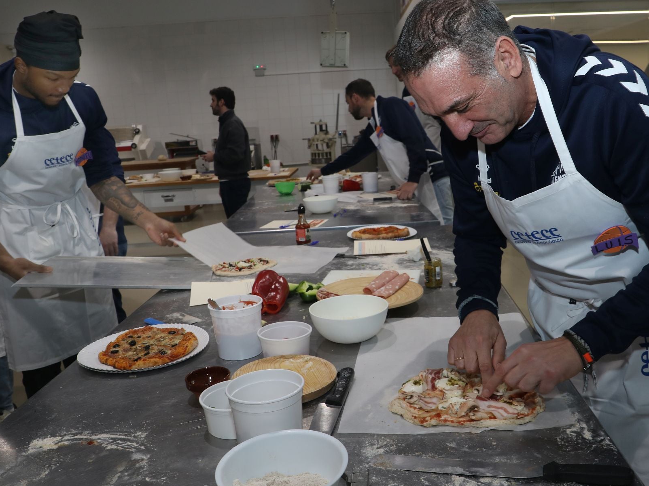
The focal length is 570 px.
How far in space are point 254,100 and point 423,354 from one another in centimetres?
840

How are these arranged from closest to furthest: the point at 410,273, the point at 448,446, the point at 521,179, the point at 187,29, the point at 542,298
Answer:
the point at 448,446 < the point at 521,179 < the point at 542,298 < the point at 410,273 < the point at 187,29

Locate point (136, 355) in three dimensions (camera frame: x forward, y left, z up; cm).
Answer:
(150, 48, -29)

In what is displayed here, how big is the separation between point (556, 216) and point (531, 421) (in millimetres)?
465

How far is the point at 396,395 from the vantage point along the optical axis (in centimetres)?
123

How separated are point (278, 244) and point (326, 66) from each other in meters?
2.51

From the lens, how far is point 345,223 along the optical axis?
10.8ft

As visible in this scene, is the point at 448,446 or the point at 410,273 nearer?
the point at 448,446

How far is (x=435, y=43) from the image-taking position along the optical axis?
1.06 m

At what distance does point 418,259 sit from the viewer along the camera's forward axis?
2297mm

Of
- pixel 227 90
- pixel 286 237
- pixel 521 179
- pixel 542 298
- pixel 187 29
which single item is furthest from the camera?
pixel 187 29

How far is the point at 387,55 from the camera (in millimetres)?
3890

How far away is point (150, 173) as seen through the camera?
738 cm

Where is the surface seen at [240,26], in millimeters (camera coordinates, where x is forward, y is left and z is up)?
(9072, 1326, 3416)

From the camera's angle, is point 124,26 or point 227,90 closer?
point 227,90

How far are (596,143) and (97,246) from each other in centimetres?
231

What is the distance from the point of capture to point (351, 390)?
1.27m

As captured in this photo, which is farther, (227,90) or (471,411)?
(227,90)

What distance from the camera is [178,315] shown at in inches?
73.6

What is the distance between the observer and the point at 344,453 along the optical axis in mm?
873

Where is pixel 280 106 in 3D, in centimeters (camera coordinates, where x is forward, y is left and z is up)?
(933, 71, 221)

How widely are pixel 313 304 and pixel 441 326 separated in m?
0.36

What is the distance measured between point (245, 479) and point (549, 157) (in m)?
0.90
